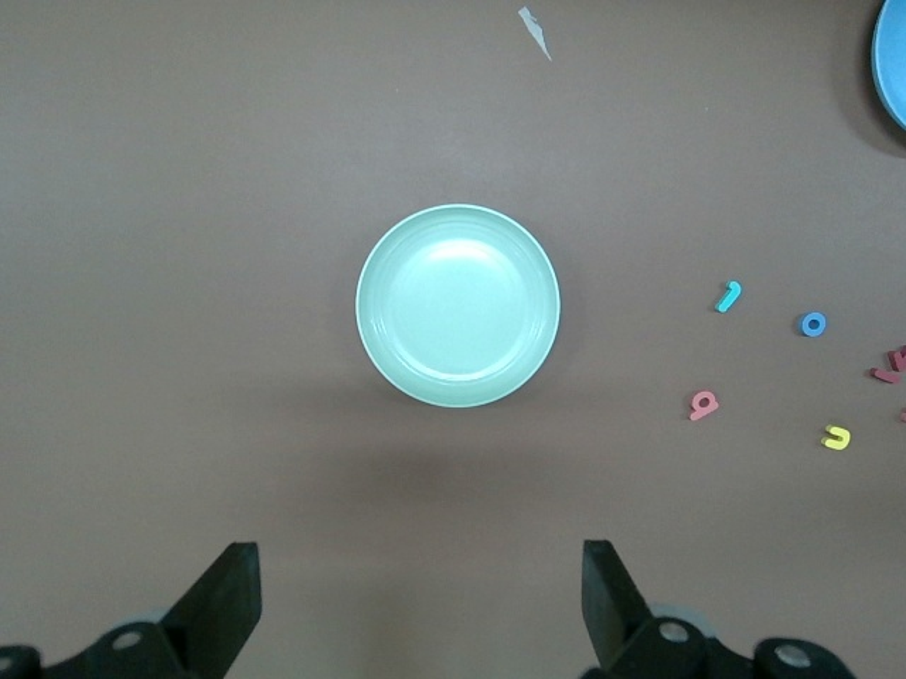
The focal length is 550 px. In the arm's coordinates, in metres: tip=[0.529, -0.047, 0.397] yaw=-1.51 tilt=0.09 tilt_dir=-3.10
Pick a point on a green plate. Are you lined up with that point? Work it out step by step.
Green plate: pixel (457, 297)
Going straight down, the gripper lands at: (447, 338)
Error right in the picture ≈ 0.010 m
Error up in the picture ≈ 0.040 m
Picture right, in the arm's axes = (cos(yaw), sin(yaw)) = (cos(-1.51), sin(-1.51)) = (0.061, -0.998)
Picture up, in the arm's axes = (-sin(yaw), cos(yaw)) = (0.998, 0.061)
Move = error right × picture right + error up × picture up = 0.010 × (0.061, -0.998) + 0.040 × (0.998, 0.061) = (0.041, -0.008) m
Target = tip + move = (0.529, -0.047) + (0.041, -0.008) = (0.570, -0.055) m
Distance to move = √(0.041² + (-0.008)²) = 0.042 m
Lined up (within 0.02 m)? 0.042 ≥ 0.02, so no
